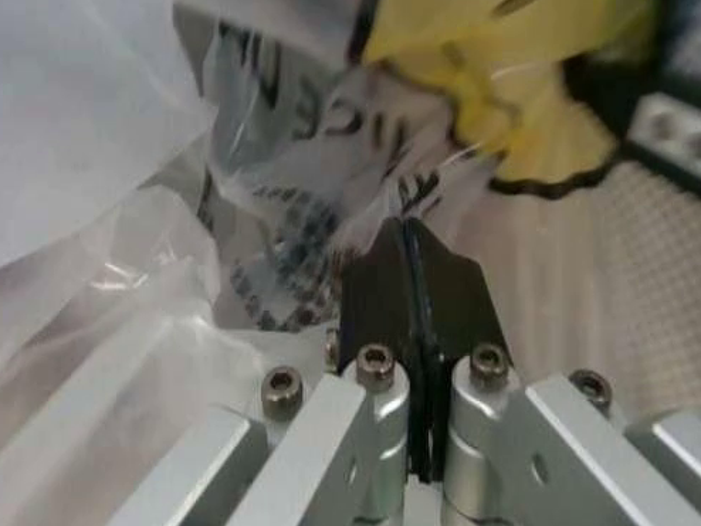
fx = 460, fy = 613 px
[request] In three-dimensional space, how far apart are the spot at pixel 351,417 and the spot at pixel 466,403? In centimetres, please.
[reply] About 2.5 centimetres.
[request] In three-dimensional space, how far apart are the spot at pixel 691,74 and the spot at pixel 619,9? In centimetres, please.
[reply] About 2.2 centimetres.
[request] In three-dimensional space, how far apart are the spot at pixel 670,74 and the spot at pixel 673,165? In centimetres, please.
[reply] About 1.8 centimetres.
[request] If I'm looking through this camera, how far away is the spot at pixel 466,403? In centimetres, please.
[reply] About 8.8 centimetres.
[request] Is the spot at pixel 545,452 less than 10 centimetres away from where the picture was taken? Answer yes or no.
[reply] Yes.
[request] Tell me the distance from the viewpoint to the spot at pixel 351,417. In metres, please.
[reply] About 0.075 metres.
